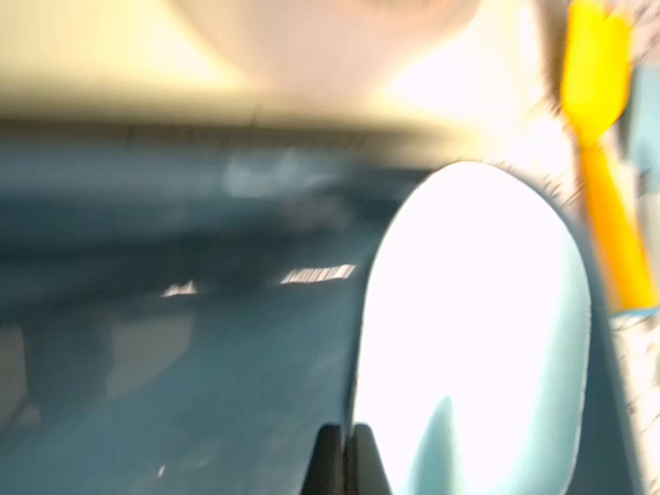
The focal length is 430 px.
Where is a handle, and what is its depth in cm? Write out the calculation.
Position in the image: (633, 291)
Edge pixels: (597, 146), (637, 311)
Apparent size = √((637 - 597)² + (311 - 146)²) = 170 px
Actual size ≈ 10.1 cm
Depth = focal length × actual size / apparent size = 430 × 10.1 / 170 = 25.5 cm
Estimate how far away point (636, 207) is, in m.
0.328
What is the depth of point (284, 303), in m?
0.171
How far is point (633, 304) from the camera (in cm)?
25.4
